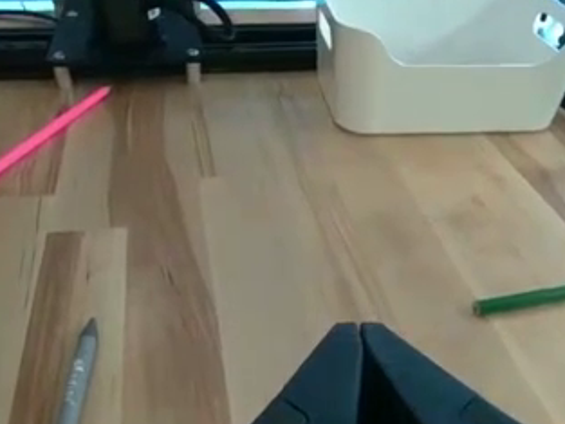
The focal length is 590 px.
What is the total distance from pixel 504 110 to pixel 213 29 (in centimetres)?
27.0

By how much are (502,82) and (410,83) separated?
70 mm

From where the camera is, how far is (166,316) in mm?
282

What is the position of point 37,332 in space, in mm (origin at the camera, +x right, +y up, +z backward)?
(-113, -56, -271)

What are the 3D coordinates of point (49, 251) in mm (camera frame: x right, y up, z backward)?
(-125, -22, -319)

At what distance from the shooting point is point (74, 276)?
0.304 metres

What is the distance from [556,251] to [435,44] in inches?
10.67

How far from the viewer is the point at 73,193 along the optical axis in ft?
1.199

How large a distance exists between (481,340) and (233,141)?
230mm

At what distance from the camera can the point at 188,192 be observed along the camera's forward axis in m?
0.370

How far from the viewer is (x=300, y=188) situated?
379 millimetres

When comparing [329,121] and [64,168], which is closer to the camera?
[64,168]

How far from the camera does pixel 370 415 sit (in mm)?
86

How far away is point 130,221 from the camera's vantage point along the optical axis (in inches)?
13.58

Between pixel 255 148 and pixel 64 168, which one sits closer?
pixel 64 168

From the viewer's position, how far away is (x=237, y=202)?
1.190 ft

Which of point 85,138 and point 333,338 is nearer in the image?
point 333,338
